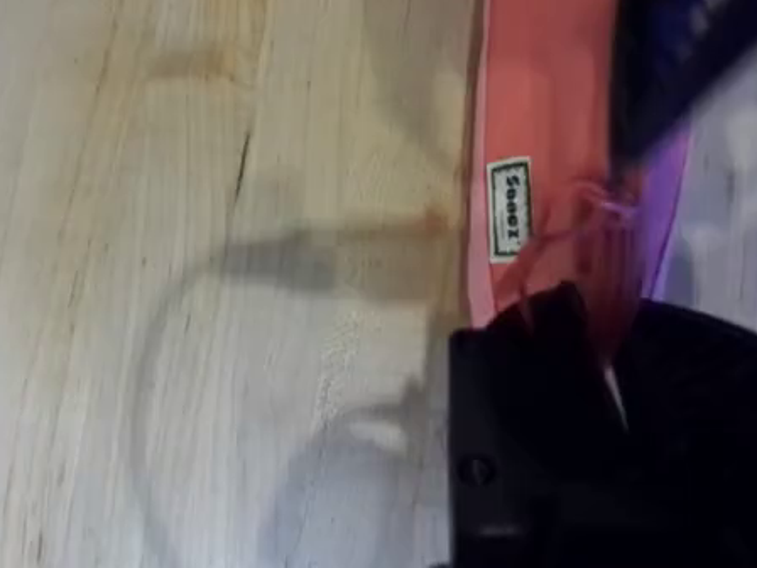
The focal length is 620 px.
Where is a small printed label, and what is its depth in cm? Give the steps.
Location: (507, 171)
Opposite edges: (508, 160), (511, 259)
Size in pixels = sqrt((511 - 508)^2 + (259 - 160)^2) = 99 px
True size: about 3.3 cm
Depth = focal length * true size / size in pixels = 620 * 3.3 / 99 = 20.7 cm
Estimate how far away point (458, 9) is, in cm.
27.1
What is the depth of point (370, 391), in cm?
25.4
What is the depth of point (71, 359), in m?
0.251
